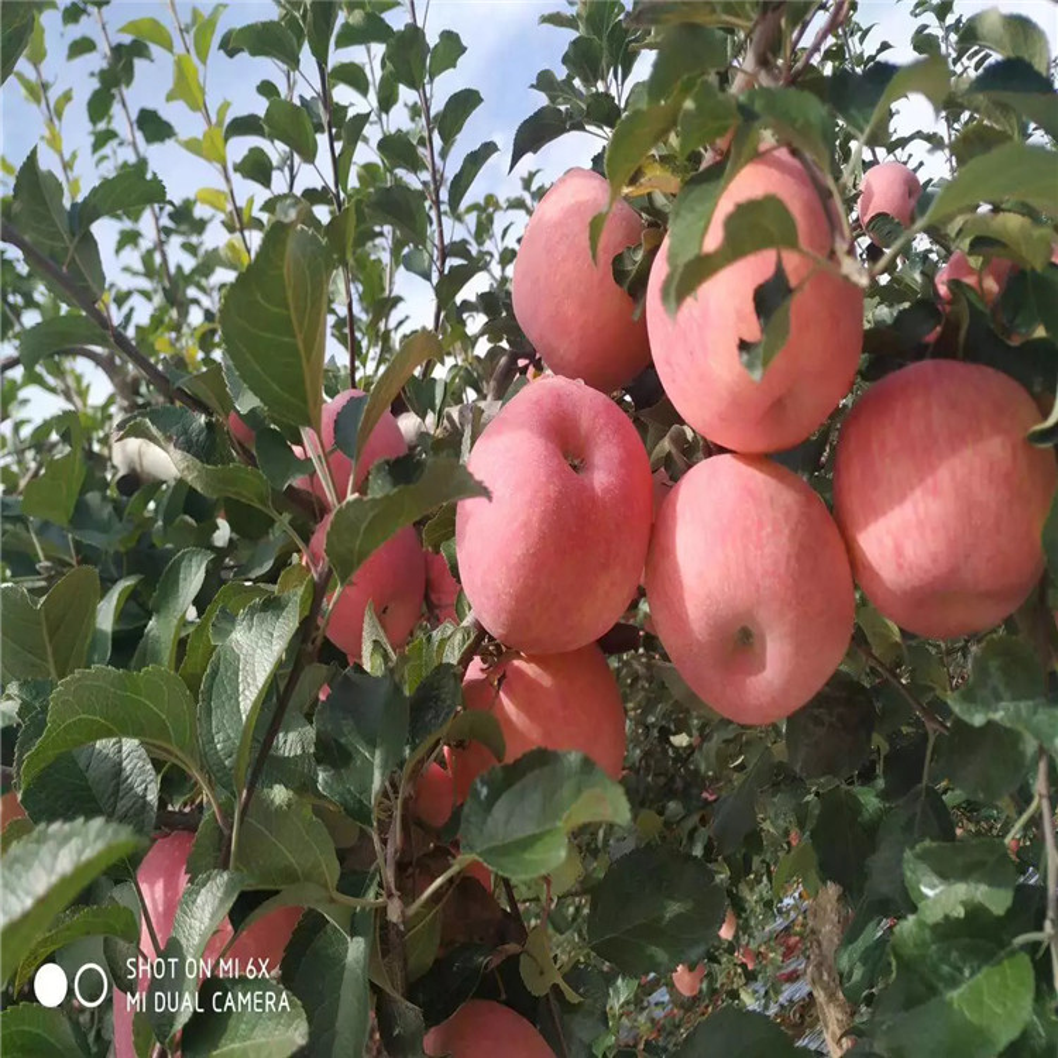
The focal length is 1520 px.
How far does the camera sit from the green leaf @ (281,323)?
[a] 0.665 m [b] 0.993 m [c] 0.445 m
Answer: [c] 0.445 m
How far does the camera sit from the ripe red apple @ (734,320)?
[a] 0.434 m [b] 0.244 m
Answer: [a] 0.434 m
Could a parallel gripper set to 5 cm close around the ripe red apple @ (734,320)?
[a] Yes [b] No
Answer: [b] No
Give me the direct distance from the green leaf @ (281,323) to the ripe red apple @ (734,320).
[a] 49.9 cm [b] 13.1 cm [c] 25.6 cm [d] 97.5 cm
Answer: [b] 13.1 cm
